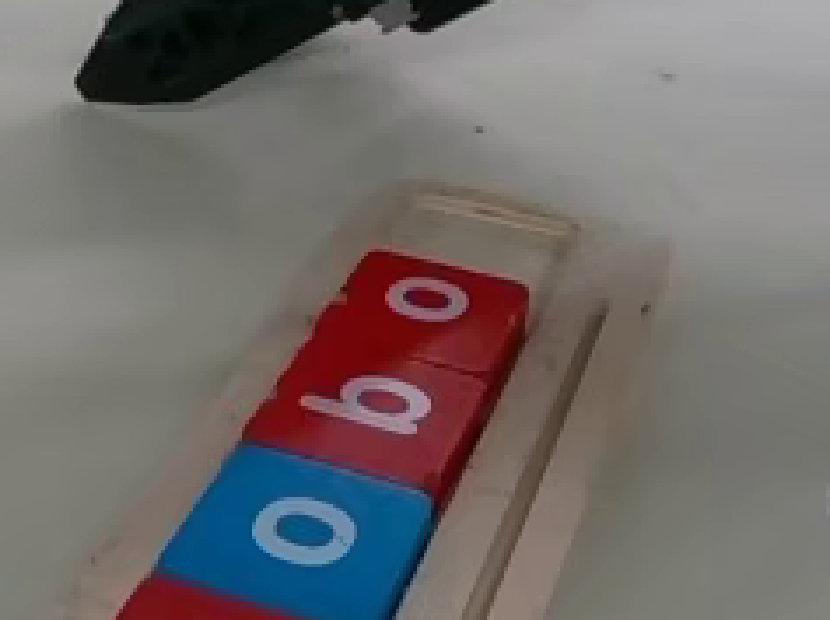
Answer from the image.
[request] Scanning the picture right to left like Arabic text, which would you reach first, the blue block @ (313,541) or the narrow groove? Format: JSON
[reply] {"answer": "the narrow groove"}
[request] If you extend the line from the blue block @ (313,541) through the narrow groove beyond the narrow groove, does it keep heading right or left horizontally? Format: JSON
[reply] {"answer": "right"}
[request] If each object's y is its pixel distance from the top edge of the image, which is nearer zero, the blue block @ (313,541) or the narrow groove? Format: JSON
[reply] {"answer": "the narrow groove"}
